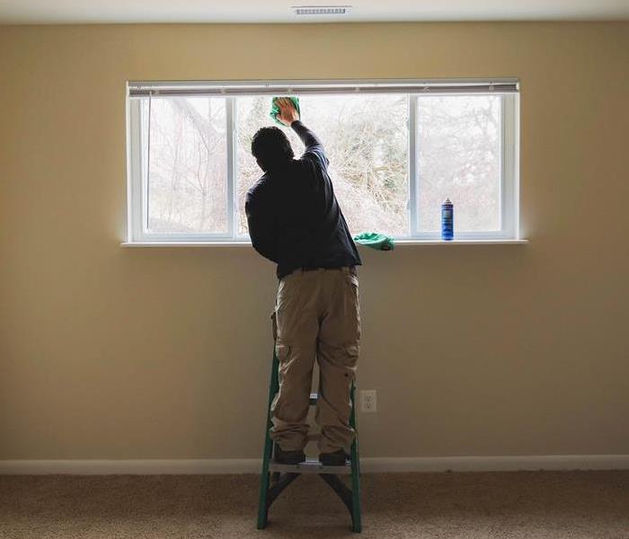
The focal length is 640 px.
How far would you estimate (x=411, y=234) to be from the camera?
3174 mm

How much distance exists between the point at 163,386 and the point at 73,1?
5.84 feet

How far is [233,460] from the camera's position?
310cm

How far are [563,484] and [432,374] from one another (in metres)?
0.76

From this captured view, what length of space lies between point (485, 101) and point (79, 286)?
217 cm

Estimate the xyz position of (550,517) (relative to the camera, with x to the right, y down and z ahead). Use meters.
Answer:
(0.96, 1.01, 2.61)

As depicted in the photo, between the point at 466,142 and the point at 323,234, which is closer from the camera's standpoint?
the point at 323,234

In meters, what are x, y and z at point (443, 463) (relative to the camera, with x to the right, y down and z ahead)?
(0.62, 0.93, 3.10)

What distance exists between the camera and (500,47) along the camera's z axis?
3.05 metres

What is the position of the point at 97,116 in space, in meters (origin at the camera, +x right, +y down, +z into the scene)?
(-1.03, -0.73, 3.07)

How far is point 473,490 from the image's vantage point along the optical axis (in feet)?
9.46

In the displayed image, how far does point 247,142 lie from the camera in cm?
317

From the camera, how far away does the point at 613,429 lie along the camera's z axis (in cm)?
312

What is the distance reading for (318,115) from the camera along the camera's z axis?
3.14 metres

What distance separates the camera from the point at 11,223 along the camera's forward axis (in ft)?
10.1

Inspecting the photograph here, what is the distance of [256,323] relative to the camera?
310 cm

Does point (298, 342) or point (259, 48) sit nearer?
point (298, 342)

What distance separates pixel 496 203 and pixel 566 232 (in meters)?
0.36

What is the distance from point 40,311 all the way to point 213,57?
4.85 ft

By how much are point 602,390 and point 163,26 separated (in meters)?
2.74
